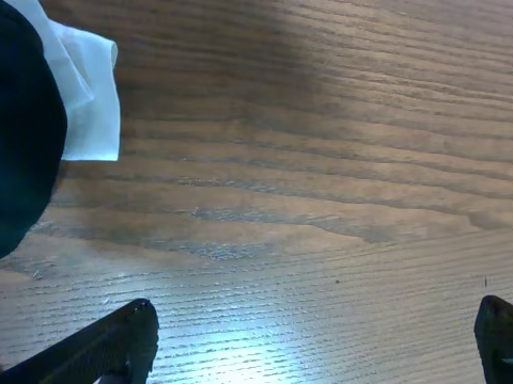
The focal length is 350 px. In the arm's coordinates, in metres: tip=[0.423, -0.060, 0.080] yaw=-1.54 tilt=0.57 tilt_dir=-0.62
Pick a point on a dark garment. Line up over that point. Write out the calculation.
Dark garment: at (15, 117)
Going straight down, the gripper lands at: (243, 255)
Error right in the image: about -0.082 m
Error up in the image: about 0.057 m
Image right, in the arm's axes = (cos(yaw), sin(yaw)) = (cos(-1.54), sin(-1.54)) = (0.031, -1.000)
Image up, in the arm's axes = (-sin(yaw), cos(yaw)) = (1.000, 0.031)
Move = error right * image right + error up * image up = -0.082 * (0.031, -1.000) + 0.057 * (1.000, 0.031) = (0.054, 0.084) m
Target = tip + move = (0.423, -0.060) + (0.054, 0.084) = (0.477, 0.024) m
Length of the move = sqrt(0.054^2 + 0.084^2) = 0.100 m
Lined up already (within 0.02 m)? 0.100 >= 0.02, so no
